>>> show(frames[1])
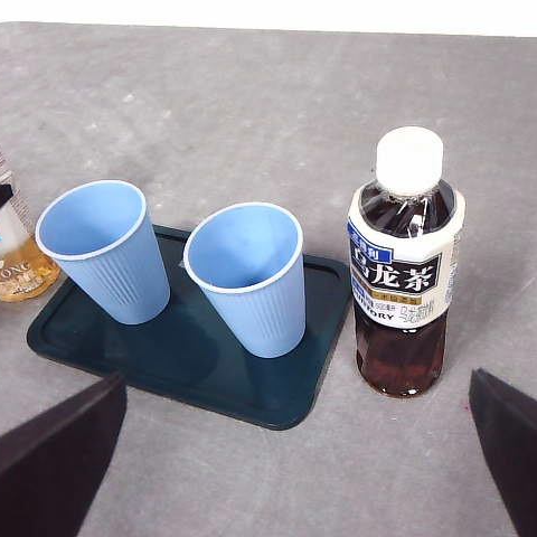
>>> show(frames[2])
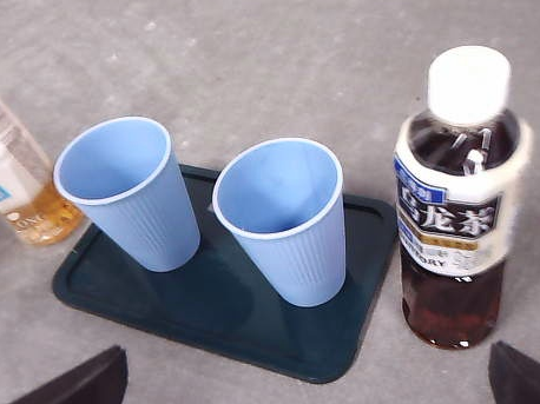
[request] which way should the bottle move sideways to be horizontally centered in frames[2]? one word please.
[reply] Left
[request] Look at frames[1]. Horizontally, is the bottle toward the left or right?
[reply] Right
